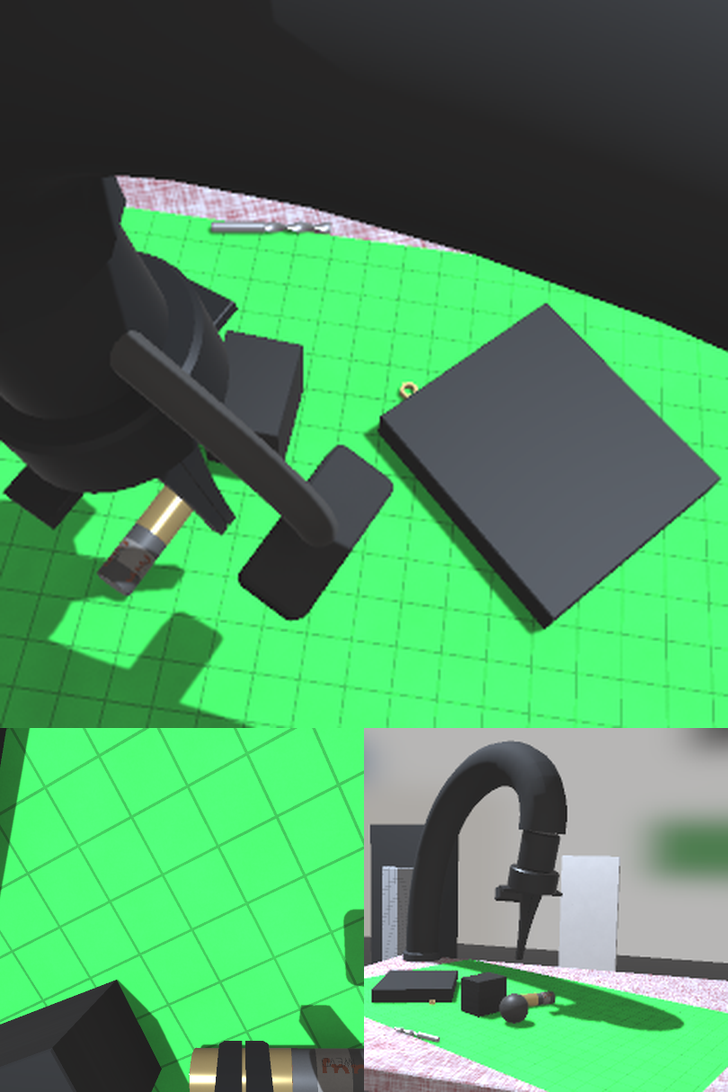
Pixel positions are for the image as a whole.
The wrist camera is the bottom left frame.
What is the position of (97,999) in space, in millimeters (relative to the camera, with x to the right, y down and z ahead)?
(-30, 32, 165)

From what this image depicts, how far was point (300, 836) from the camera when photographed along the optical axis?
157mm

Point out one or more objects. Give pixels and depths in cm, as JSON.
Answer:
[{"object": "block", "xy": [43, 1088], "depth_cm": 13.5}, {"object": "battery", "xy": [302, 1076], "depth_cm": 15.6}]

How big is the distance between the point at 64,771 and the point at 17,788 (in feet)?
0.06

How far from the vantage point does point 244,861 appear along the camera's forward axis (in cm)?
16.3

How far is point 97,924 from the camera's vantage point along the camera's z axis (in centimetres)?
18.0

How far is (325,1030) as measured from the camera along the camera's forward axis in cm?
17.0

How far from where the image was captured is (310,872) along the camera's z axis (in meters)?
0.16

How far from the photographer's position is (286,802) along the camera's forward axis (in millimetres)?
155

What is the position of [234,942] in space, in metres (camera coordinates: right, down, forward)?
(0.020, 0.012, 0.170)

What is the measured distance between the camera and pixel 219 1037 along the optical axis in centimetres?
18.0

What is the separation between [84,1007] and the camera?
0.534 ft
